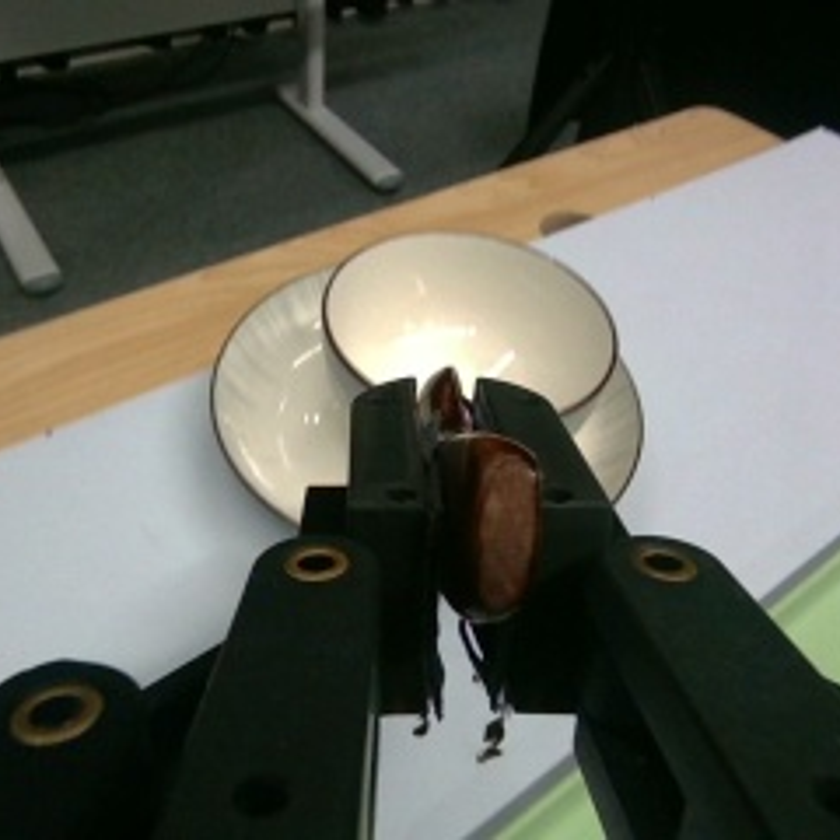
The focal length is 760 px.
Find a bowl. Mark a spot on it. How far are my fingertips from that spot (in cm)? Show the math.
Where the fingertips would meet: pixel (439, 471), depth ≈ 11.4 cm
Bowl: pixel (442, 299), depth ≈ 33.1 cm
Forward = object depth - fingertip depth = 33.1 - 11.4 = 21.7 cm
Right of the fingertips ≈ 2.0 cm
Down from the fingertips ≈ -6.0 cm
Straight-line distance = sqrt(forward^2 + right^2 + down^2) = sqrt(21.7^2 + 2.0^2 + (-6.0)^2) = 22.6 cm
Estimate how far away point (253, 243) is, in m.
1.499
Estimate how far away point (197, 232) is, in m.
1.512
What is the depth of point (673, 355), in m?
0.393
